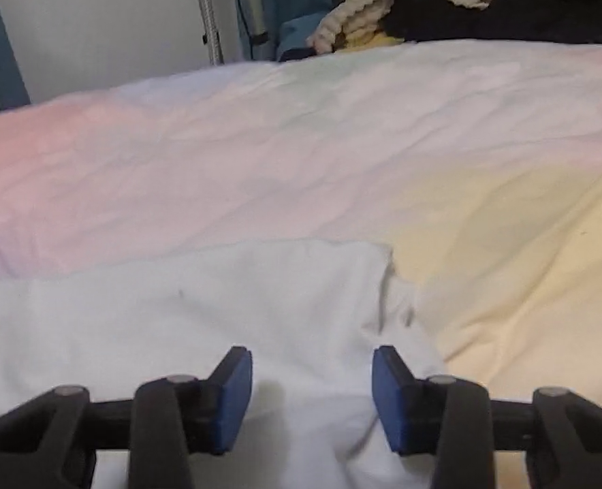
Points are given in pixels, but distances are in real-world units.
### dist pixel (299,389) to pixel (254,7)?
114.5 centimetres.

### What distance is pixel (167,213) from the camera at?
32.0 centimetres.

### Estimate the distance between the camera and pixel (245,295).
17.8 centimetres.

### Give me the depth of pixel (521,363).
19.5 centimetres.

